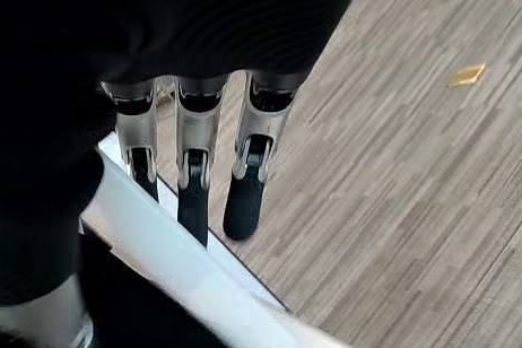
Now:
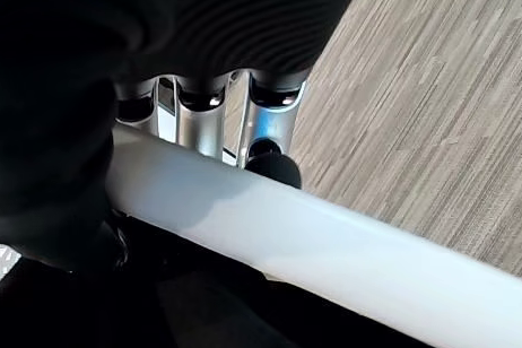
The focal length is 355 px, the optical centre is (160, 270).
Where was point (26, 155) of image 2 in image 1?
on the gripper
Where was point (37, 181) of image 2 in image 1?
on the gripper
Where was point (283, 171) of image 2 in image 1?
on the gripper
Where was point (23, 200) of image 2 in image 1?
on the gripper
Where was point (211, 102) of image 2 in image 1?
on the gripper
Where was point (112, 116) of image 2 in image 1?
on the gripper
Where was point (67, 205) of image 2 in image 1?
on the gripper
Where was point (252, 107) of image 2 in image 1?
on the gripper
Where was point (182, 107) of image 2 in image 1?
on the gripper
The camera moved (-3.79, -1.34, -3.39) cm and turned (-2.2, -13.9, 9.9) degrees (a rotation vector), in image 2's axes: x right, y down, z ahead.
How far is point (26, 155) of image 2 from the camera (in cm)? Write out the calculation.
In image 1: it moves with the camera, so can't triangulate
Depth ~ 5.7 cm
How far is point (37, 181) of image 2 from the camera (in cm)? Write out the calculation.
In image 1: it moves with the camera, so can't triangulate
Depth ~ 6.2 cm
